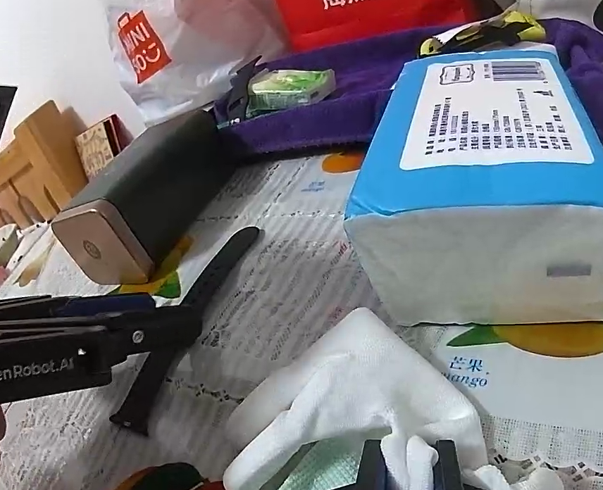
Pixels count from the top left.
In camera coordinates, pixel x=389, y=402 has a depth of 121 millimetres.
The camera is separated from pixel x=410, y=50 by 419 millimetres.
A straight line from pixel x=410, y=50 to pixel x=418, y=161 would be 340 millimetres long.
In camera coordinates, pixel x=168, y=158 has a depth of 285 millimetres.
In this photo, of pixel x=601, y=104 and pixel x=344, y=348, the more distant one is pixel x=601, y=104.
